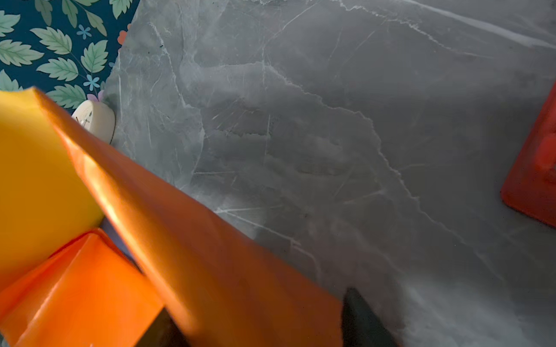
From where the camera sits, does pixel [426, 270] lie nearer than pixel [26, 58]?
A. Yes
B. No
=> A
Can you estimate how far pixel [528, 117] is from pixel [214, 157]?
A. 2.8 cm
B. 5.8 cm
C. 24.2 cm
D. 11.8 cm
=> C
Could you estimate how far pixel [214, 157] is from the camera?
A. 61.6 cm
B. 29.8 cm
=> B
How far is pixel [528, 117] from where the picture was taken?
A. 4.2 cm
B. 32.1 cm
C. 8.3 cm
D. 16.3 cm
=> D
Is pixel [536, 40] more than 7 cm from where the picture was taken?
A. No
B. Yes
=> B
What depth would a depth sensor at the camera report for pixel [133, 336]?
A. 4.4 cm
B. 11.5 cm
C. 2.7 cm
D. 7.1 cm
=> B
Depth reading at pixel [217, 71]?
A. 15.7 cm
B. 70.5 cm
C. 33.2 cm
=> C
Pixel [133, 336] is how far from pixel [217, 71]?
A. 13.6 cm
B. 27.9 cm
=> B
